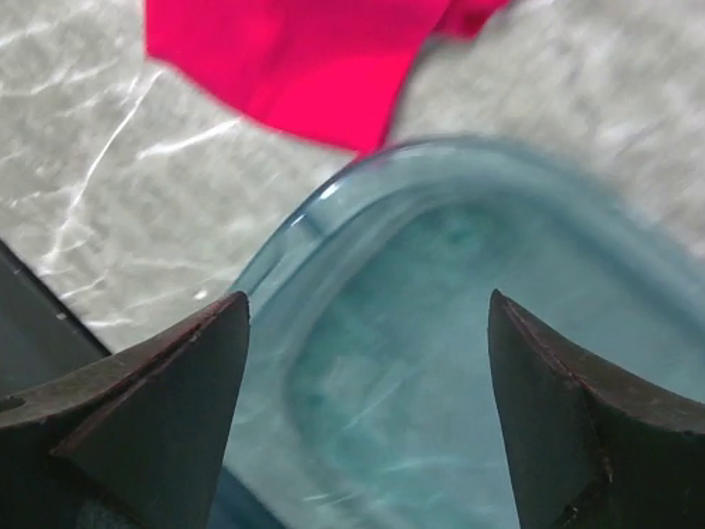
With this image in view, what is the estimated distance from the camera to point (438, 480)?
1.077ft

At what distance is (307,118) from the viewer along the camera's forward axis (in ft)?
0.866

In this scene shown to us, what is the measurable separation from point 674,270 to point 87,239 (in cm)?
31.8

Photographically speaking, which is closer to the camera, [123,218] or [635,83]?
[635,83]

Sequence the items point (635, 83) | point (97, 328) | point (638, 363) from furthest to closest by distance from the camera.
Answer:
point (97, 328)
point (638, 363)
point (635, 83)

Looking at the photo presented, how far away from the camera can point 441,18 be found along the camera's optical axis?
0.749 feet

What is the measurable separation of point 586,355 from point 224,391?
7.9cm

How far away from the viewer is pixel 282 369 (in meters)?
0.326

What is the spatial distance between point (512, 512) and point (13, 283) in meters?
0.328

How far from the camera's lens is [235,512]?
363mm

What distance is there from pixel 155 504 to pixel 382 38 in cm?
20.6

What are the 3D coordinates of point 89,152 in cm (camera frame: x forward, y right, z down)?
(30.9, -14.4, -6.2)

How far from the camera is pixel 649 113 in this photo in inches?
9.60

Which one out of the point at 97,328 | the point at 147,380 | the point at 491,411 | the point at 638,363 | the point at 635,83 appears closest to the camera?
the point at 147,380

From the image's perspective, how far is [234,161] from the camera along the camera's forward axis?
0.960 ft

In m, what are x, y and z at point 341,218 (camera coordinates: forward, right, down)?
(0.205, -0.004, -0.017)

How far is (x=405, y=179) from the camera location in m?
0.195

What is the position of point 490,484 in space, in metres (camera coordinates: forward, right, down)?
(0.322, 0.080, 0.127)

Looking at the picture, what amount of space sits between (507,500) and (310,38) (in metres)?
0.273

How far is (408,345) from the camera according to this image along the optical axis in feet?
1.001

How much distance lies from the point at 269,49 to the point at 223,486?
26.7cm

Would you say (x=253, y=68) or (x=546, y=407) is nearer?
(x=546, y=407)
